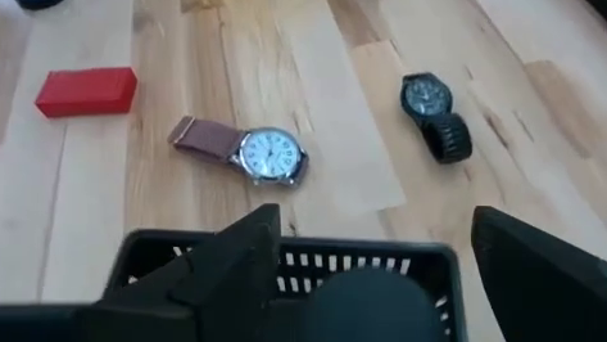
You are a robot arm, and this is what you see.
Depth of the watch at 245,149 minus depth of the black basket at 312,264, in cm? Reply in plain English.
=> The watch at 245,149 sits 6.6 cm further back.
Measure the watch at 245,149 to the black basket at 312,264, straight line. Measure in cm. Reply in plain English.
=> About 9.7 cm.
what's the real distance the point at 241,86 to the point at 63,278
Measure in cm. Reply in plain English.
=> roughly 17.1 cm
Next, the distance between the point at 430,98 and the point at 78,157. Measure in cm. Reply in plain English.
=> About 24.9 cm.
